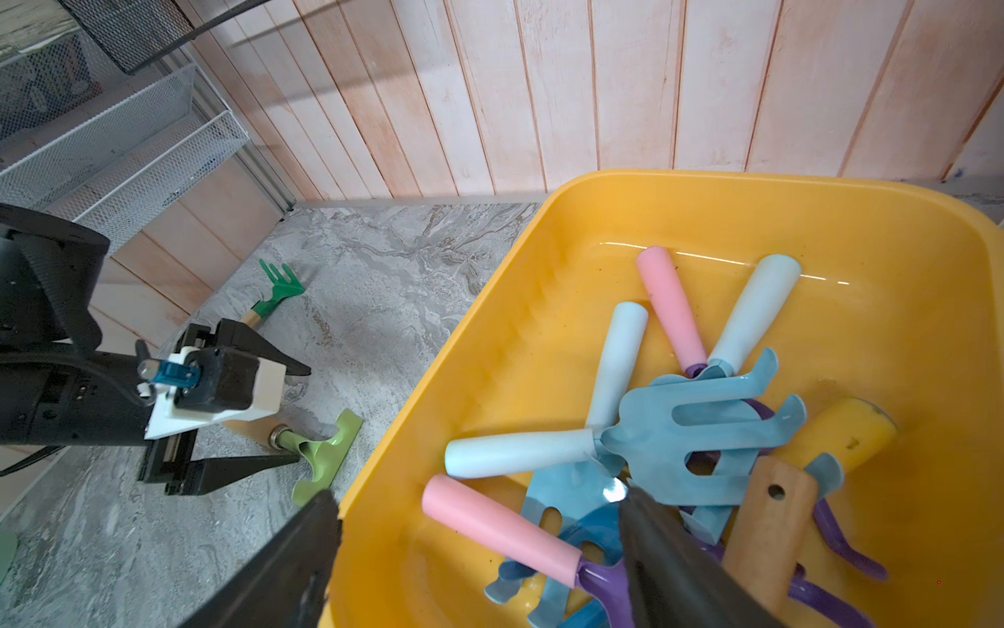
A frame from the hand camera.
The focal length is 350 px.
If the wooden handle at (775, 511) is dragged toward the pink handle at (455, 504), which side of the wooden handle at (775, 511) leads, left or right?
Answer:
left
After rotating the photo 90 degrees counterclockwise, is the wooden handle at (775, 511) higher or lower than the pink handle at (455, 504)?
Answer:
higher
